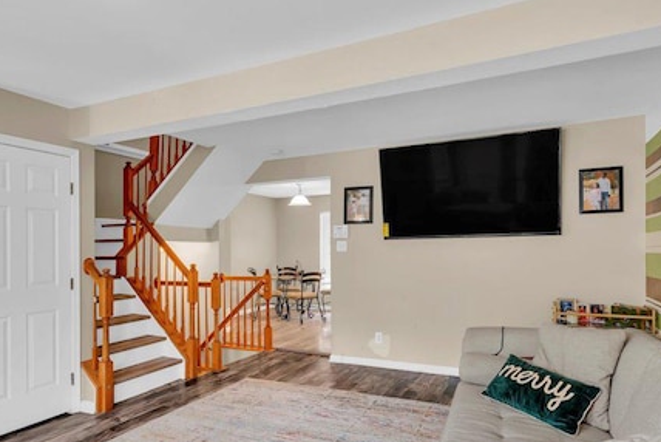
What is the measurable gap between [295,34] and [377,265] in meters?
2.85

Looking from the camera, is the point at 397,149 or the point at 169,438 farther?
the point at 397,149

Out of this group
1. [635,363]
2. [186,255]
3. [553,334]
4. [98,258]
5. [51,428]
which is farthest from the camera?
[186,255]

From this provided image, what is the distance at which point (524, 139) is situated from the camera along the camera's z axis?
4.09m

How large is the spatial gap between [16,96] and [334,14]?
2477mm

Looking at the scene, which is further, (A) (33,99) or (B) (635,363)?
(A) (33,99)

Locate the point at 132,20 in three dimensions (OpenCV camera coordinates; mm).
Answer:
(-1011, -1007, 2246)

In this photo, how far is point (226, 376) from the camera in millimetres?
4231

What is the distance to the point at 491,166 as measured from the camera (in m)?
4.18

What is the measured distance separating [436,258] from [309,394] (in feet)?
6.15

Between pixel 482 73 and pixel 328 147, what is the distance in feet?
8.73

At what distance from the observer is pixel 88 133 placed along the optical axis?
342 cm

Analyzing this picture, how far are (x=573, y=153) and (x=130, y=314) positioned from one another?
178 inches

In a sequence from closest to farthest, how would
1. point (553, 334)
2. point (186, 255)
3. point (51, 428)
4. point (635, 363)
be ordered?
1. point (635, 363)
2. point (553, 334)
3. point (51, 428)
4. point (186, 255)

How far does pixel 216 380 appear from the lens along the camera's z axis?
4.08m

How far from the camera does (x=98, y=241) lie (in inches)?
183

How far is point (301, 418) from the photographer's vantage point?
3104 mm

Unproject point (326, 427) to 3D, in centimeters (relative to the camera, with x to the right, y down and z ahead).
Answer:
(-3, 144, 294)

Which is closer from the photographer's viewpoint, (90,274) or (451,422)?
(451,422)

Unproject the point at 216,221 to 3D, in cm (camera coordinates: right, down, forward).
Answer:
(-167, 3, 631)

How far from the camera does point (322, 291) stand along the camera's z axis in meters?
8.14

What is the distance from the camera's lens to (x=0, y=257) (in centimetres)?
298

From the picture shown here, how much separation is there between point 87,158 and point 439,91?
113 inches
